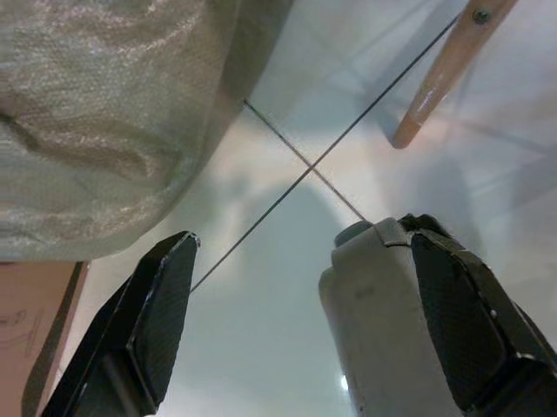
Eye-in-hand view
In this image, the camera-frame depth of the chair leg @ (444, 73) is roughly 30.2 centimeters.
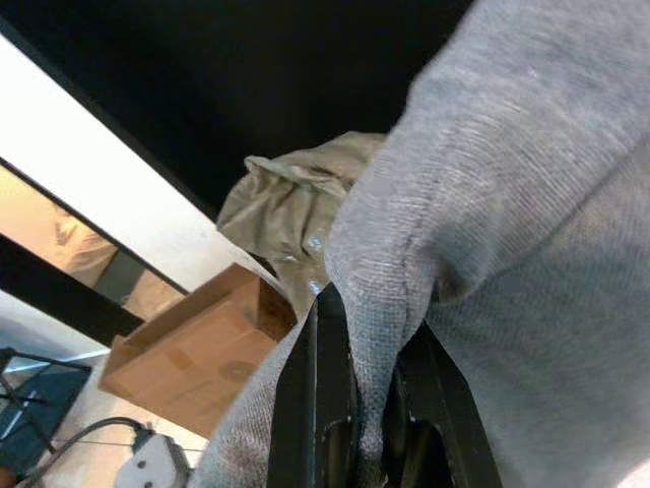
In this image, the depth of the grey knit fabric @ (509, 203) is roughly 7.3 centimeters.
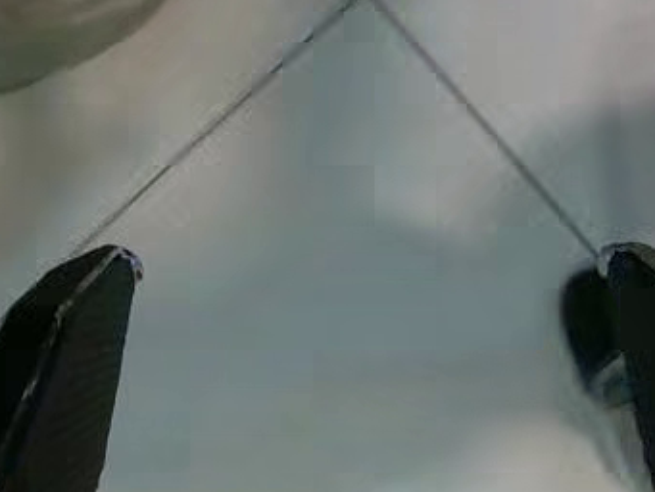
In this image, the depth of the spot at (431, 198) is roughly 67.1 centimeters.
